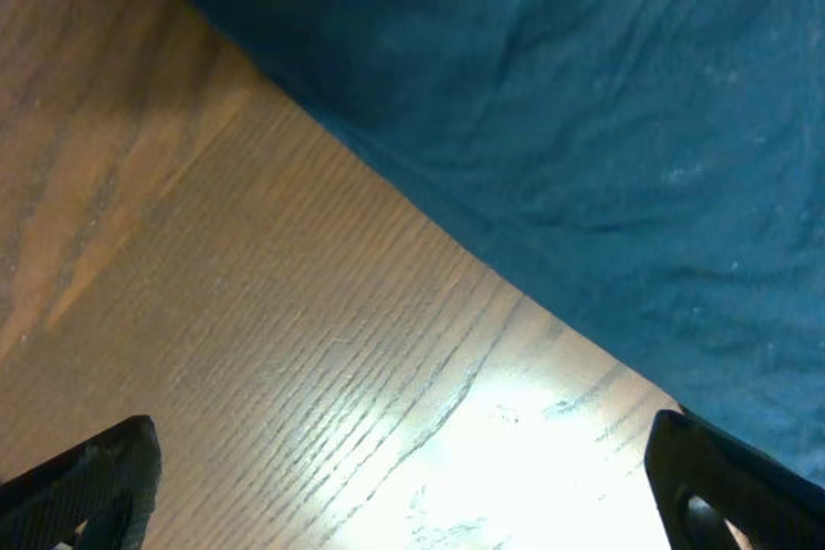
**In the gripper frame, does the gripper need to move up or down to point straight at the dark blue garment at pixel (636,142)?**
Up.

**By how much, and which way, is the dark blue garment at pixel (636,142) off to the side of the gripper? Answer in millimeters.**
Right by 100 millimeters.

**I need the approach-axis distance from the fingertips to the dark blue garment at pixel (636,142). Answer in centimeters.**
14.3 centimeters.

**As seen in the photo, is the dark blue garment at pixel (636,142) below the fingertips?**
No.

